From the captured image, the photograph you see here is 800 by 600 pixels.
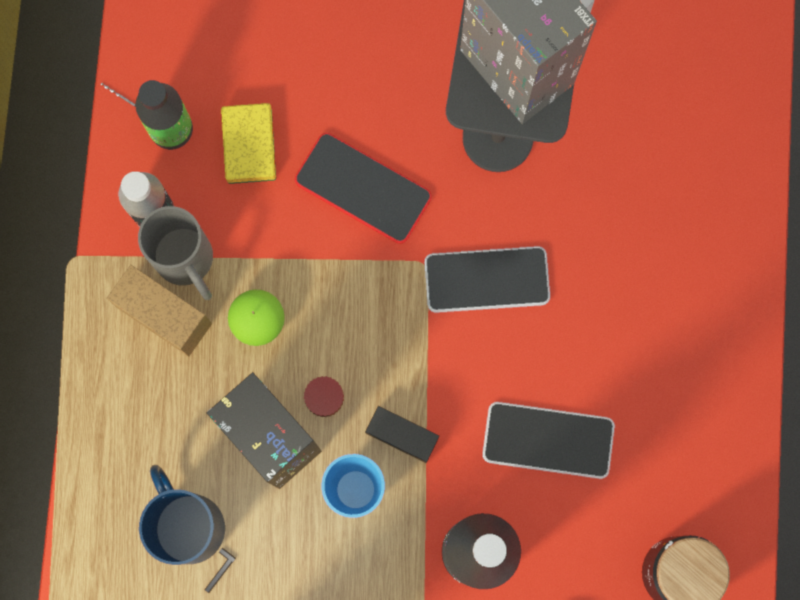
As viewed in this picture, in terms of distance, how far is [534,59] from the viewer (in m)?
1.308

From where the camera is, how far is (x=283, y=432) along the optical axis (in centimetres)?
158.0

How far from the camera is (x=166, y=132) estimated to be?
1.733 m

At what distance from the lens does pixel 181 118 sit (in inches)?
68.09

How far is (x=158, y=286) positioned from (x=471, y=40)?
48.7 cm

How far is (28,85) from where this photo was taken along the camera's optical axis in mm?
2564

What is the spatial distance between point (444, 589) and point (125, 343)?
46.0cm

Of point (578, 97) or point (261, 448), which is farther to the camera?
point (578, 97)

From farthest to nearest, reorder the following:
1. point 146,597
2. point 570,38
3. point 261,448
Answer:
point 146,597
point 261,448
point 570,38

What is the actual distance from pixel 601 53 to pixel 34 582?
1.258 metres

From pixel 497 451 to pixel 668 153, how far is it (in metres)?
0.406

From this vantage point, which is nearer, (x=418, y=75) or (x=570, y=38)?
(x=570, y=38)

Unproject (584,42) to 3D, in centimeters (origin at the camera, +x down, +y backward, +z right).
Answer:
(-22.7, -135.5, 16.3)

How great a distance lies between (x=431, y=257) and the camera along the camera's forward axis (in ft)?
5.817

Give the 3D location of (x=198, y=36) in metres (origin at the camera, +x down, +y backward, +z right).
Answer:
(-0.314, -1.827, -0.240)

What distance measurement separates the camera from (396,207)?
1784mm

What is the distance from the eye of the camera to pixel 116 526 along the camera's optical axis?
173.1cm

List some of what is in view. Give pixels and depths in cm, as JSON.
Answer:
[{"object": "mug", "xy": [180, 524], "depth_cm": 172.7}, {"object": "hex key", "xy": [221, 570], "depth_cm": 171.6}]
